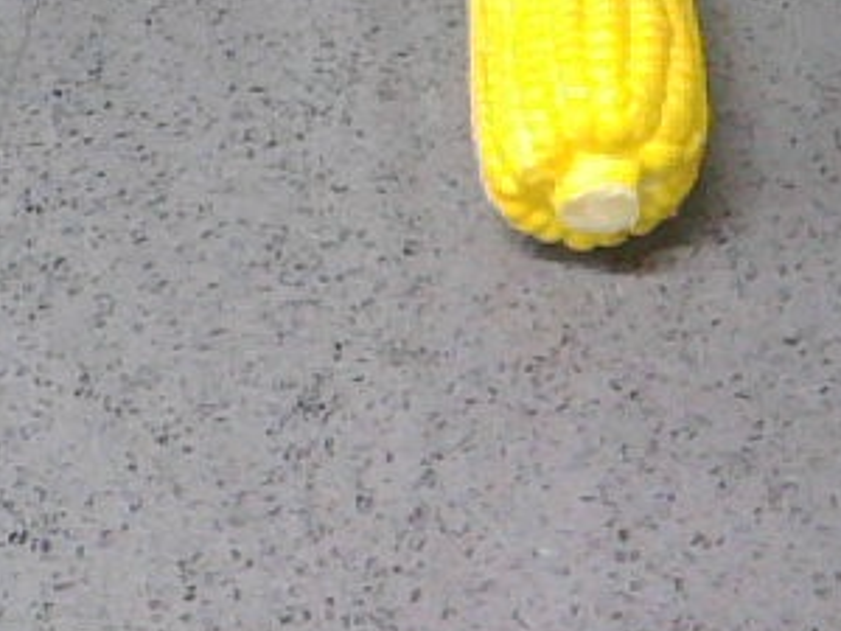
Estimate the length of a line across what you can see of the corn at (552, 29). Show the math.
True span ≈ 4.9 cm
Edges: (472, 32), (697, 26)
Apparent span = sqrt((697 - 472)^2 + (32 - 26)^2) = 225 px
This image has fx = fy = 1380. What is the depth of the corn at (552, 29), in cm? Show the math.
Depth = focal length * true span / apparent span = 1380 * 4.9 / 225 = 30.1 cm
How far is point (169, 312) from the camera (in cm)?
30.7
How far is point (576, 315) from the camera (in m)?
0.304
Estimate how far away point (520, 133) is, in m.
0.283
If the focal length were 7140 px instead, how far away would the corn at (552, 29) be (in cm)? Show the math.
Depth = focal length * true span / apparent span = 7140 * 4.9 / 225 = 155.5 cm
